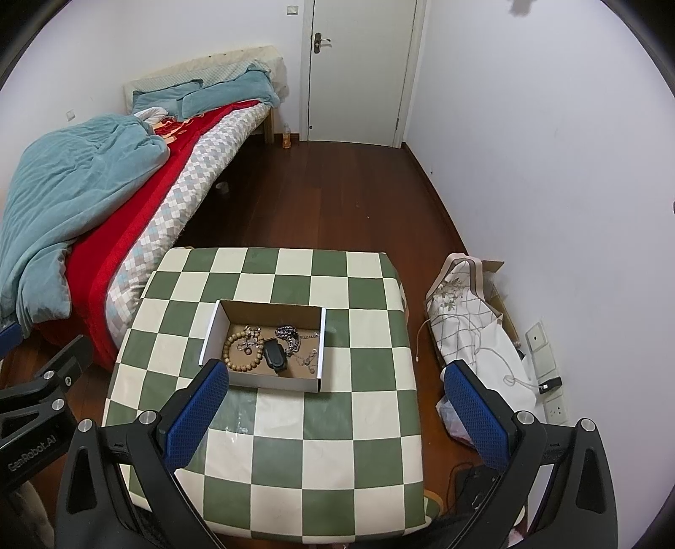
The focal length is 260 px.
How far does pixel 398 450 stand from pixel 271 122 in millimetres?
2381

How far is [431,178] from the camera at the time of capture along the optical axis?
5.257ft

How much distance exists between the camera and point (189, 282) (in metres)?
0.50

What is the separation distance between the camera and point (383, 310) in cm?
49.7

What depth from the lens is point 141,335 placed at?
0.41 meters

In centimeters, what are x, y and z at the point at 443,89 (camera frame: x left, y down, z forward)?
(-69.1, -127.1, 120.9)

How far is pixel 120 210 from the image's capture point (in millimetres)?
579

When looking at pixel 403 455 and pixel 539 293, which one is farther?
pixel 539 293

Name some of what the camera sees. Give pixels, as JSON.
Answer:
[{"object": "jewelry box", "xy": [264, 344]}]

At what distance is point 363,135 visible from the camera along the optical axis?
2072 mm

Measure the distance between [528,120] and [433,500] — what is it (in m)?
1.20

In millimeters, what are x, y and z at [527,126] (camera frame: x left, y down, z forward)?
(-713, -599, 629)

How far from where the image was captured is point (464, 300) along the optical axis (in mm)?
843

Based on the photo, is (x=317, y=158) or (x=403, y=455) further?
(x=317, y=158)

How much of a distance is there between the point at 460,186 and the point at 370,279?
1048 mm

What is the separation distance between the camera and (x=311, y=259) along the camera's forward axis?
0.57 m

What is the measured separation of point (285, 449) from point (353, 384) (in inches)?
5.95

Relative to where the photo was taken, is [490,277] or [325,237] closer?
[490,277]
